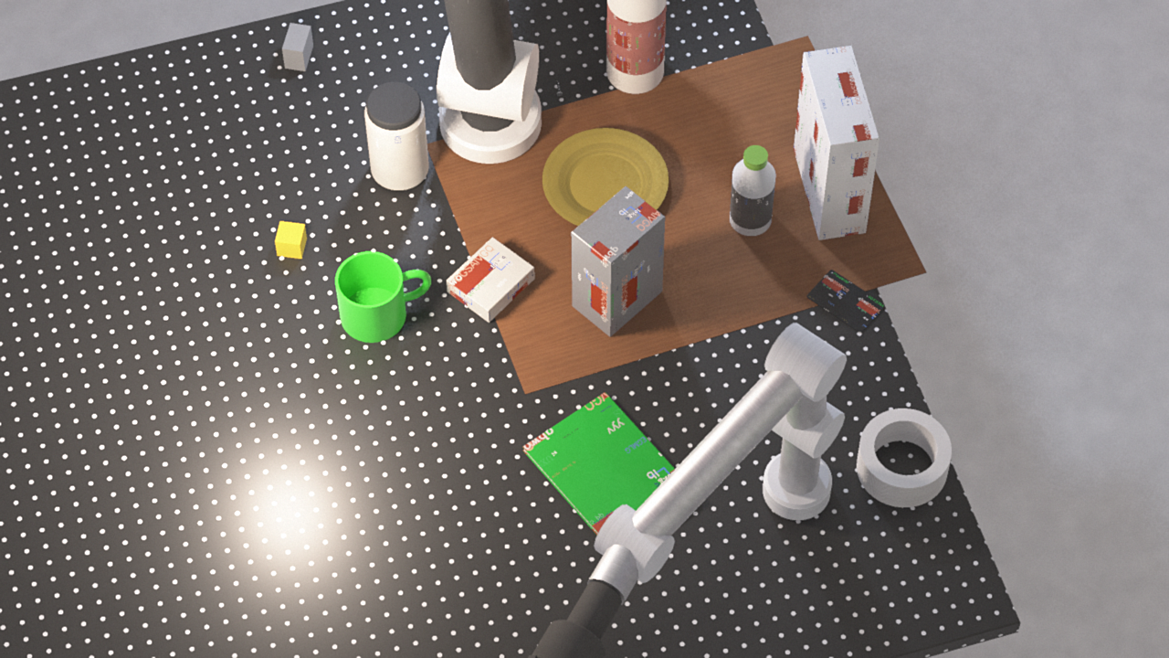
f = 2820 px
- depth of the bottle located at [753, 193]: 353 centimetres
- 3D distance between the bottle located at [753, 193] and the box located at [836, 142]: 15 centimetres
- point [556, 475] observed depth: 341 centimetres
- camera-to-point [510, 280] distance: 354 centimetres
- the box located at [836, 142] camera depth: 344 centimetres
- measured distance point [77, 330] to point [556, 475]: 64 centimetres
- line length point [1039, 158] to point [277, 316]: 161 centimetres
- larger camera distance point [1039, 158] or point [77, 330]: point [1039, 158]
